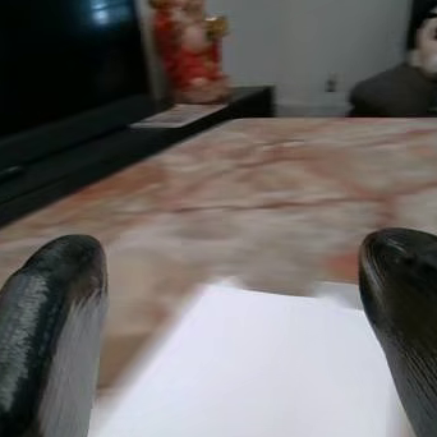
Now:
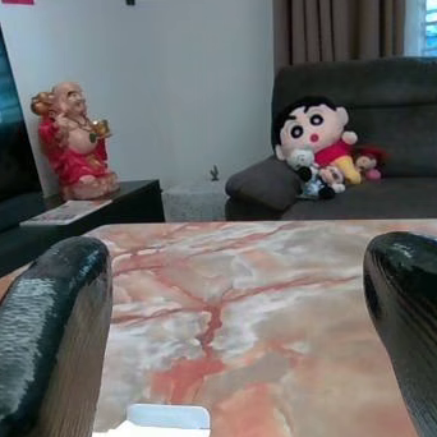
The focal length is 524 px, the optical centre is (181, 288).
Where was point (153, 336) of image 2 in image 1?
[319, 223]
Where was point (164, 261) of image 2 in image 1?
[313, 153]
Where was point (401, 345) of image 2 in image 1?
on the gripper
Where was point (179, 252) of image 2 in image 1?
[330, 145]
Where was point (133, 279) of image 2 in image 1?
[281, 169]
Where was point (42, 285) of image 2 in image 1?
on the gripper
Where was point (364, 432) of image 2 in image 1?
out of view
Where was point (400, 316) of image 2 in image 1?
on the gripper
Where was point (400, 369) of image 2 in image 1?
on the gripper
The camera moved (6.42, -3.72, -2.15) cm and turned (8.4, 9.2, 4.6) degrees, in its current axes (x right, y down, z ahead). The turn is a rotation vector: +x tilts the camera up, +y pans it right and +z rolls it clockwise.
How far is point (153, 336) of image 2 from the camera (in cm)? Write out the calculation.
Same point in image 1: (319, 223)
Lens distortion: small
Without the rotation = (319, 223) rotated by (-8.4, -9.2, -4.6) degrees = (229, 294)
Parallax in x = 229 - 153 = 76 px
Pixels from centre = 229 - 181 = 48 px
Depth = (focal length * move right - pixels from centre * move ahead) / parallax = (524 * 6.42 - 48 * (-2.15)) / 76 = (3364.08 - (-103.2)) / 76 = 3467.28 / 76 = 45.6 cm
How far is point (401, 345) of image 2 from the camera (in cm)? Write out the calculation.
Same point in image 1: it moves with the camera, so can't triangulate
Depth by eye: about 8.5 cm
